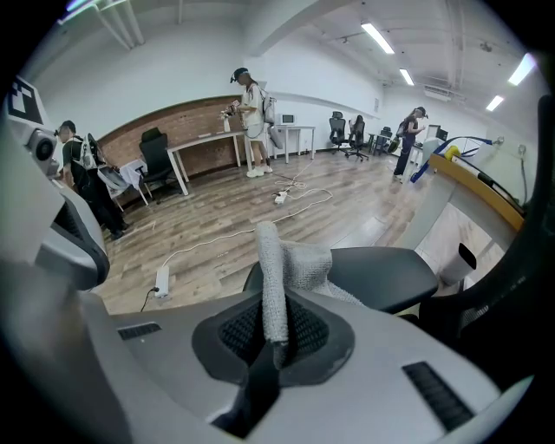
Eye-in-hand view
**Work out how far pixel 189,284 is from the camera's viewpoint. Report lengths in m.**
Its depth is about 0.732 meters.

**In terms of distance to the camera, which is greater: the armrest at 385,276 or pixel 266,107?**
pixel 266,107

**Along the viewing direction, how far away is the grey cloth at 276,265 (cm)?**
I'd estimate 10.0 centimeters.

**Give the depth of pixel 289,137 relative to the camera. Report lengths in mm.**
2777 millimeters.

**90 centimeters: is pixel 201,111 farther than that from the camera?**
yes

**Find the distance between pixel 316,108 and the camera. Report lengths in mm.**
Looks like 2576 millimeters.

